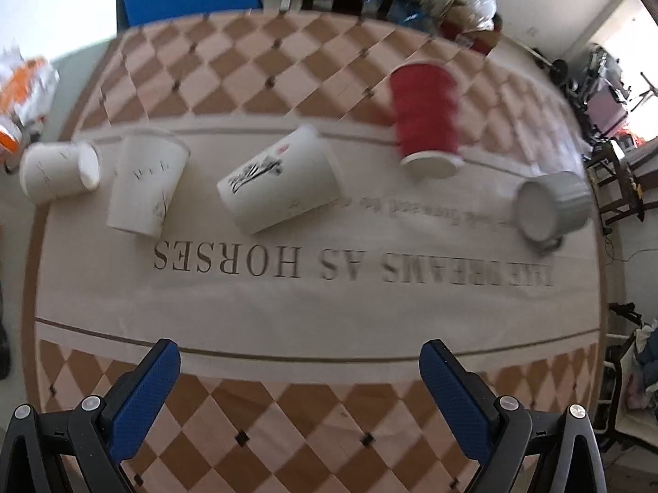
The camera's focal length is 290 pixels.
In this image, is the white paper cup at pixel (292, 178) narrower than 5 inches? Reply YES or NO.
YES
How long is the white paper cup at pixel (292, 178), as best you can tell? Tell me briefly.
It's about 3.6 inches long.
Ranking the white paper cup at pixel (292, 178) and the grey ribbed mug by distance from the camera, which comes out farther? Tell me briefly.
I think the grey ribbed mug.
